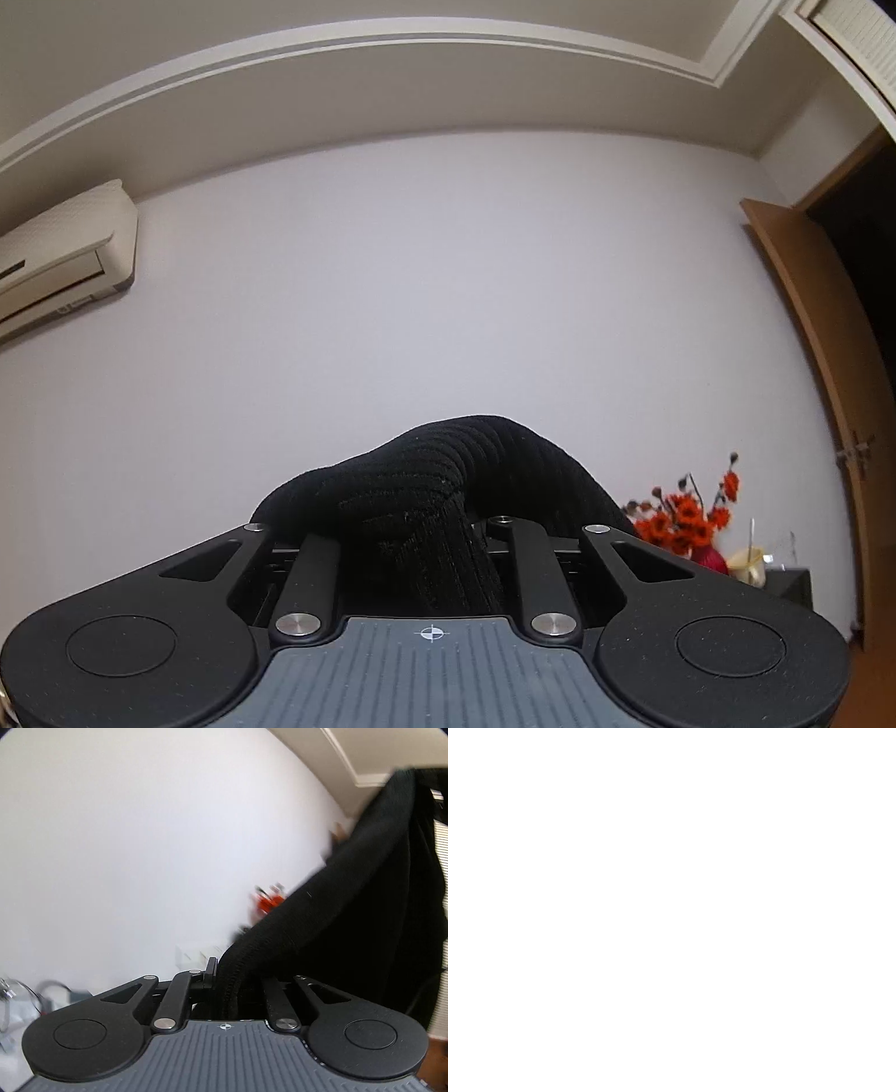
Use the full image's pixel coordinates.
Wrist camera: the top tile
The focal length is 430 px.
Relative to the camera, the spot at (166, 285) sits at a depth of 102.0 cm.
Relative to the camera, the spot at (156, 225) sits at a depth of 108.0 cm.
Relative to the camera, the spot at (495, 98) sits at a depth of 135.7 cm.
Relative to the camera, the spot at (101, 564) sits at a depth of 72.9 cm.
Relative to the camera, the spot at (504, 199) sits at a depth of 133.7 cm.
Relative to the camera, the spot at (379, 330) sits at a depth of 108.7 cm.
